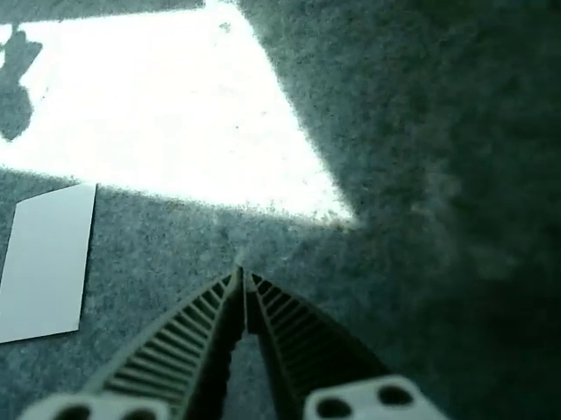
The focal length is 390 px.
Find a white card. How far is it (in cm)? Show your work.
Location: (47, 262)
Edges: (35, 338), (53, 191)
Size in the image = √((53 - 35)² + (338 - 191)²) = 148 px
Actual size ≈ 8.6 cm
Depth = focal length × actual size / size in the image = 390 × 8.6 / 148 = 22.7 cm
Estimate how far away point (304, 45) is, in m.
0.21
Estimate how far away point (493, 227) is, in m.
0.15
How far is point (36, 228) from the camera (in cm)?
24.0
